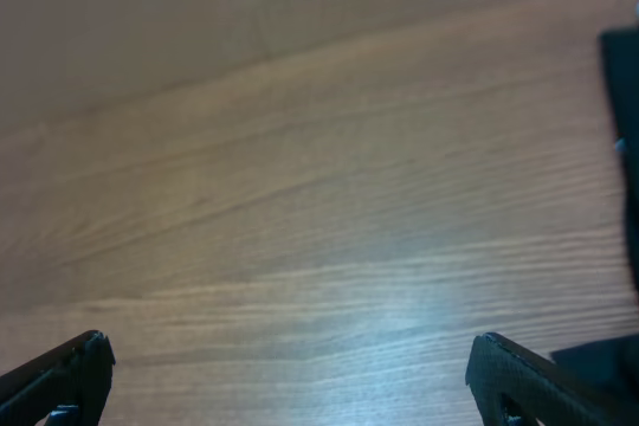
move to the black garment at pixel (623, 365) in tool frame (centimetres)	right by 25.1, then down by 15.4, then forward by 14.4
